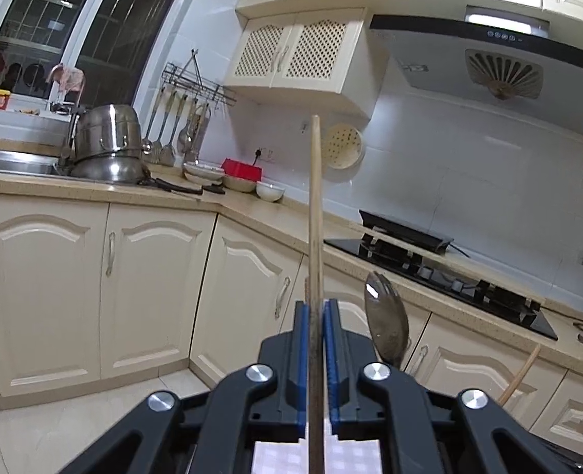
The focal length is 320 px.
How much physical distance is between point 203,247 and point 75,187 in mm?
552

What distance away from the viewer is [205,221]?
113.1 centimetres

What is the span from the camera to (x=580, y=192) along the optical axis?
0.86 metres

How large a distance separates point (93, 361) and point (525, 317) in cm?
141.5

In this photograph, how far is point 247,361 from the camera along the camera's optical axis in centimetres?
107.9

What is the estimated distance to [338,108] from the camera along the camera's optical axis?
1.40 metres

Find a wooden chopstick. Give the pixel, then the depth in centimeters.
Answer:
[316,247], 14.6 centimeters

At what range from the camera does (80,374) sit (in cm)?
86.4

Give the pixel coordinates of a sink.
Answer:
[2,162]

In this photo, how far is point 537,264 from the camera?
0.98 metres

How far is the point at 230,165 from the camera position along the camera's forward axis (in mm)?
1673

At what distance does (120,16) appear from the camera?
41.64 inches

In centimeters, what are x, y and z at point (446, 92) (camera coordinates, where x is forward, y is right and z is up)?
(117.3, 67.7, 64.2)

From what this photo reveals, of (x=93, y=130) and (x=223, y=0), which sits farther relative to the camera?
(x=223, y=0)

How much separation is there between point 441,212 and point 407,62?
0.64 metres

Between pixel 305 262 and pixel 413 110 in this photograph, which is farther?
pixel 413 110

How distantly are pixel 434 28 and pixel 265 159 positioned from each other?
47.67 inches

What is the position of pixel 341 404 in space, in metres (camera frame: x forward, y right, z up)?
(0.073, 0.012, -0.043)

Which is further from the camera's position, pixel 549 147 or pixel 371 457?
pixel 549 147

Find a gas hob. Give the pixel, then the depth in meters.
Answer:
[439, 273], 0.836 meters
